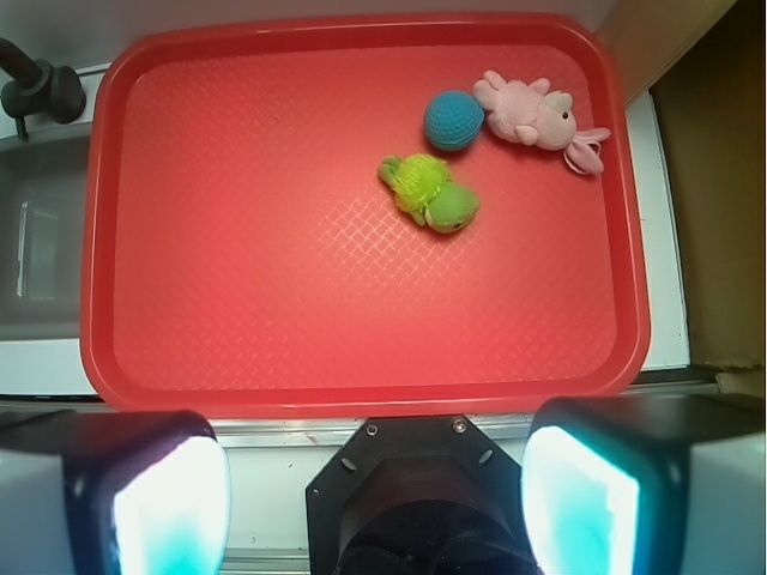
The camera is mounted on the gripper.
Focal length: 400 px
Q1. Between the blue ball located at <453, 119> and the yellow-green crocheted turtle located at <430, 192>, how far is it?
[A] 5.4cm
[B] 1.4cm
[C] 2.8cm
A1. [A] 5.4cm

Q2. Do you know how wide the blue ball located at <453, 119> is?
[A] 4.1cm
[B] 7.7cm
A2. [A] 4.1cm

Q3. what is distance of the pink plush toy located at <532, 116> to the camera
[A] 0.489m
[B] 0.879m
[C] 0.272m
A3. [C] 0.272m

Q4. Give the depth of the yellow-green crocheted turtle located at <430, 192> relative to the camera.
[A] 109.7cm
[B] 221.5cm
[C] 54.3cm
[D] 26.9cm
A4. [D] 26.9cm

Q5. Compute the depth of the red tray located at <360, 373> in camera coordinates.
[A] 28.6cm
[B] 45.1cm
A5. [A] 28.6cm

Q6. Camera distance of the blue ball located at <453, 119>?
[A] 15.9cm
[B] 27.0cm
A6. [B] 27.0cm

